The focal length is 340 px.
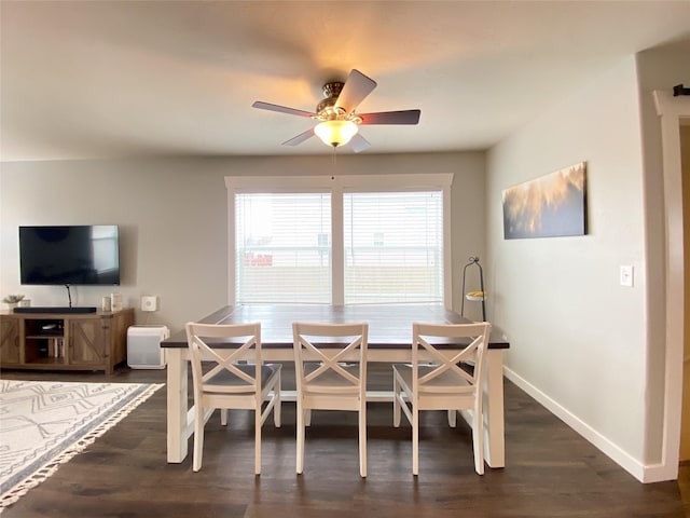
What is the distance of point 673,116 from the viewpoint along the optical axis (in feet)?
6.34

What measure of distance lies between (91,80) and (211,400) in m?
2.21

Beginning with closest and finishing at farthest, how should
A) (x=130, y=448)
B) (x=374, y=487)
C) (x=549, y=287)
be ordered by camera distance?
1. (x=374, y=487)
2. (x=130, y=448)
3. (x=549, y=287)

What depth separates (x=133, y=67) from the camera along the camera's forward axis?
2.09m

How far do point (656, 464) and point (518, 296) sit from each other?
1.62 m

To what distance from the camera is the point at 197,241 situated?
4164mm

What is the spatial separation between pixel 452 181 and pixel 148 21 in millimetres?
3269

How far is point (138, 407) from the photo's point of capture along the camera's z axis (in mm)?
2934

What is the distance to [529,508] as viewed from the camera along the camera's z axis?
1.77 m

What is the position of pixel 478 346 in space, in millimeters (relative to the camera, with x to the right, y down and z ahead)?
(772, 509, 1987)

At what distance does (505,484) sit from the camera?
6.42 feet

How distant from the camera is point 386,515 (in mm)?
1727

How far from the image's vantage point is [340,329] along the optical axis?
76.4 inches

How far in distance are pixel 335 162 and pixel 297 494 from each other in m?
3.29

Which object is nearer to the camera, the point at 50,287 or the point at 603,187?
the point at 603,187

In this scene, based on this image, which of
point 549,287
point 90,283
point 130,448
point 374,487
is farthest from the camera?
point 90,283

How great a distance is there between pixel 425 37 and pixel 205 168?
316 cm

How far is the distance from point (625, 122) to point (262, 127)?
8.85ft

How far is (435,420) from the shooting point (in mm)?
2752

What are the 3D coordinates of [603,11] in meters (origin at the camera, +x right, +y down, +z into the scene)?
(1.22, -1.17, 1.62)

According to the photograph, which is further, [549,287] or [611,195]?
[549,287]

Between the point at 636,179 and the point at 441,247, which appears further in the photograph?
the point at 441,247

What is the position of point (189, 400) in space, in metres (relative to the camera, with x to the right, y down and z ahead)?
(-1.40, 1.28, 3.09)
